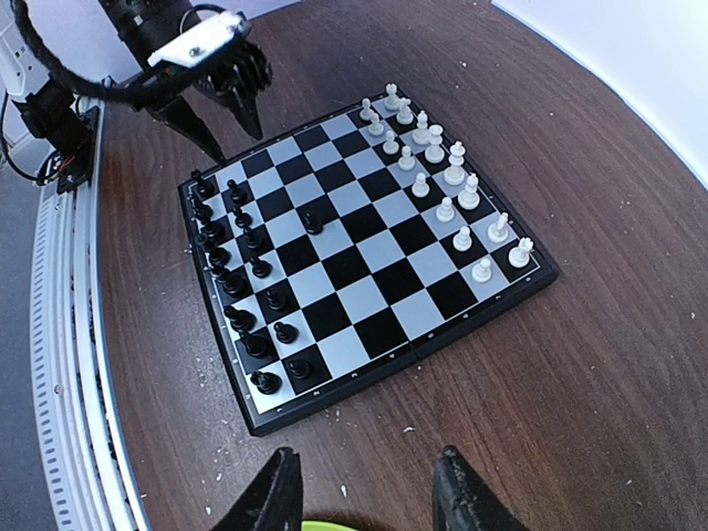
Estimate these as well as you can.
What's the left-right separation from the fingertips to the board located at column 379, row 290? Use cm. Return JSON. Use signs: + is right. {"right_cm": 1.4}
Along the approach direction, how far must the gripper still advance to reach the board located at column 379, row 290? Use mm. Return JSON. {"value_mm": 204}
